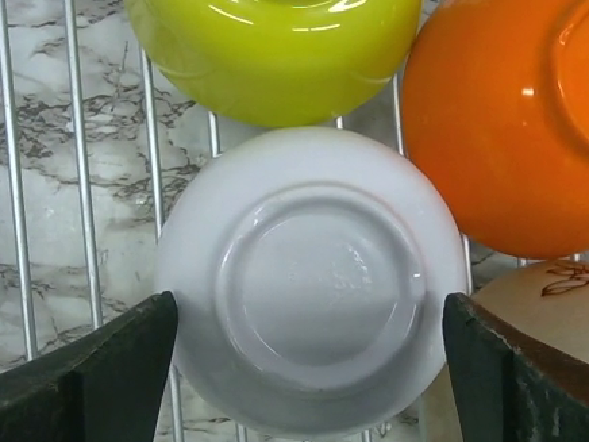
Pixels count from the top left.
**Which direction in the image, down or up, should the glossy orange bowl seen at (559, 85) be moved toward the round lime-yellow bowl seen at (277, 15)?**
up

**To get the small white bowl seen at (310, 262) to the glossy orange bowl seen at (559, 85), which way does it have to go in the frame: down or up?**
up

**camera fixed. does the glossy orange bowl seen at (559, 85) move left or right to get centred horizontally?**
left

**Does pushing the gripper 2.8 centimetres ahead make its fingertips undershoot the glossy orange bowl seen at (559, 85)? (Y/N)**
Y

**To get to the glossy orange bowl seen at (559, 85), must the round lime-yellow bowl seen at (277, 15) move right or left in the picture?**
right

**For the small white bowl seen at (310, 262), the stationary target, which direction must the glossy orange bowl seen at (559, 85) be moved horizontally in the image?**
left

